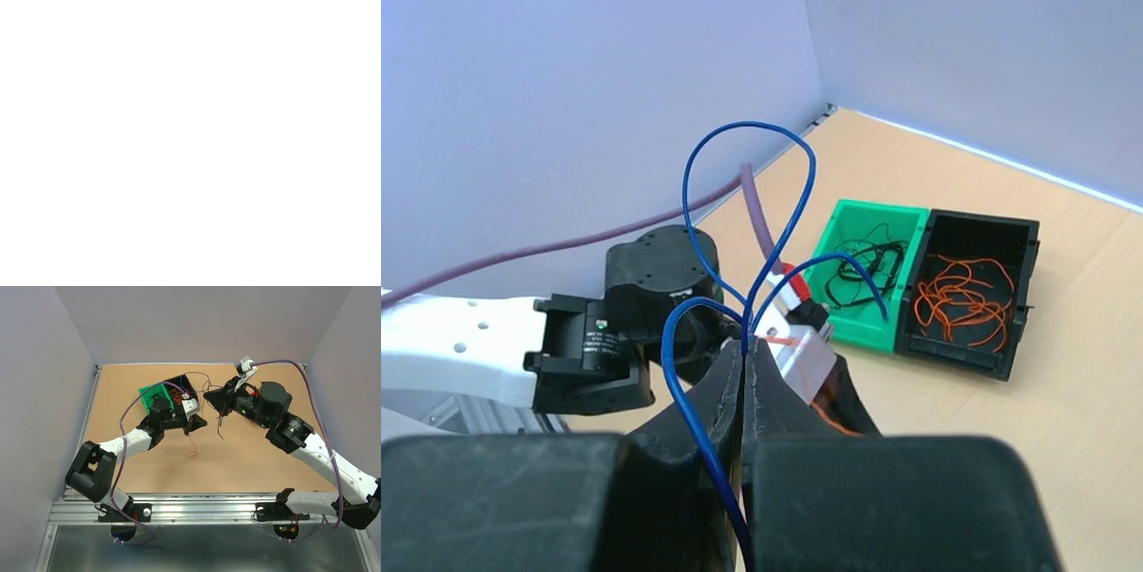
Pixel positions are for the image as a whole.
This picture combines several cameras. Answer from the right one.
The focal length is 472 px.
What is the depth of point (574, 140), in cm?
65.9
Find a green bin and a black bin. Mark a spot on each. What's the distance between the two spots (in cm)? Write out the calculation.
Green bin: pixel (857, 214), depth ≈ 61.7 cm
Black bin: pixel (983, 219), depth ≈ 54.5 cm
Difference in the image plane ≈ 13.3 cm
Depth difference = 61.7 − 54.5 = 7.2 cm
Distance = √(difference in the image plane² + depth difference²) = √(13.3² + 7.2²) = 15.1 cm
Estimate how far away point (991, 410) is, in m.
0.494
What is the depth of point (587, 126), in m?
0.660
